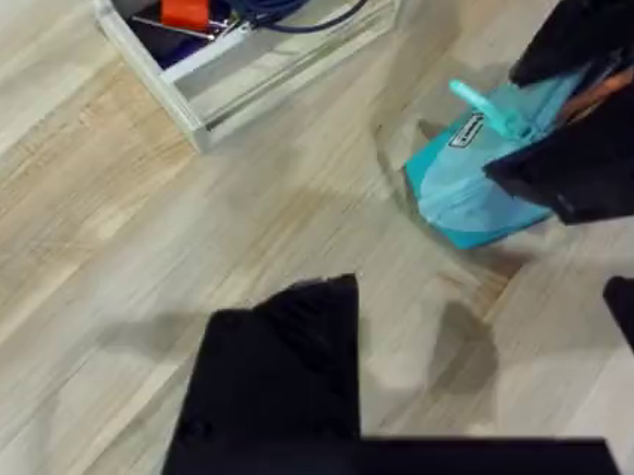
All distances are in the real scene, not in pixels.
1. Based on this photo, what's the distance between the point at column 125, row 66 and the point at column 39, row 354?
20.3 centimetres
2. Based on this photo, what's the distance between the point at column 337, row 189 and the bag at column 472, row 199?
10.1 centimetres
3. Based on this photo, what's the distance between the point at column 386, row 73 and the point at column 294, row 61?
7.0 centimetres
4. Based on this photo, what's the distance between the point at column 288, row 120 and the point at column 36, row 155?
17.0 centimetres
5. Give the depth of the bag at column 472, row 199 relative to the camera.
32.9 centimetres
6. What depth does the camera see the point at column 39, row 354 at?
35.0 centimetres
